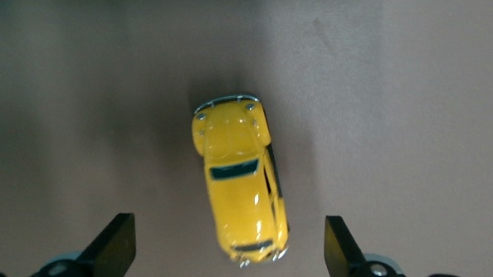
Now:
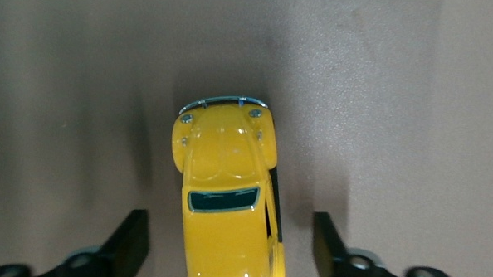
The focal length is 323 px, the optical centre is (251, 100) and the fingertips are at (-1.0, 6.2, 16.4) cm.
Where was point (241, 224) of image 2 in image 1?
[248, 185]
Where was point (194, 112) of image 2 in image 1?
[206, 111]
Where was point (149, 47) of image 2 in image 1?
[165, 66]
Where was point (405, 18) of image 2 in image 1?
[355, 20]
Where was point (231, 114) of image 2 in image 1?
[233, 109]
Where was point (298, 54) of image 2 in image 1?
[277, 57]
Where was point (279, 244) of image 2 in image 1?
[279, 198]
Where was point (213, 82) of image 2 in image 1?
[216, 86]
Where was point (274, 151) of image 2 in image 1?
[267, 132]
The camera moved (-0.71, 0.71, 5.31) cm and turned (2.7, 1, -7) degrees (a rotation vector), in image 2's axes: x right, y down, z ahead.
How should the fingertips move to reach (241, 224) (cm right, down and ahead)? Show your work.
Same point in image 1: (248, 185)
Lens distortion: small
With the camera's turn undone = (248, 185) rotated by (-2.7, -1, 7) degrees = (231, 200)
Parallax in y = 200 − 224 = -24 px
Pixels from centre = 200 − 100 = 100 px
Depth = (focal length × move down − pixels from centre × move ahead) / parallax = (323 × 0.71 − 100 × 5.31) / (-24) = (229.33 − 531) / (-24) = -301.67 / (-24) = 12.6 cm
Right of the camera = (x − centre x) × depth / focal length = (241 − 251) × 12.6 / 323 = -0.4 cm
Down from the camera = (y − centre y) × depth / focal length = (224 − 100) × 12.6 / 323 = 4.8 cm
Offset = (right, down, depth) − fingertips = (-0.4, 4.8, 12.6) − (-1.0, 6.2, 16.4) = (0.6, -1.4, -3.8) cm
Would closing now pinch that exact spot? maybe
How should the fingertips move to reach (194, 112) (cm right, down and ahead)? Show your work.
Same point in image 1: (206, 111)
Lens distortion: small
With the camera's turn undone = (206, 111) rotated by (-2.7, -1, 7) degrees = (198, 120)
Parallax in y = 120 − 112 = 8 px, too small to triangulate
Depth ≈ 15.0 cm
Right of the camera = (x − centre x) × depth / focal length = (194 − 251) × 15.0 / 323 = -2.6 cm
Down from the camera = (y − centre y) × depth / focal length = (112 − 100) × 15.0 / 323 = 0.6 cm
Offset = (right, down, depth) − fingertips = (-2.6, 0.6, 15.0) − (-1.0, 6.2, 16.4) = (-1.6, -5.6, -1.4) cm
Would closing now pinch that exact spot? no
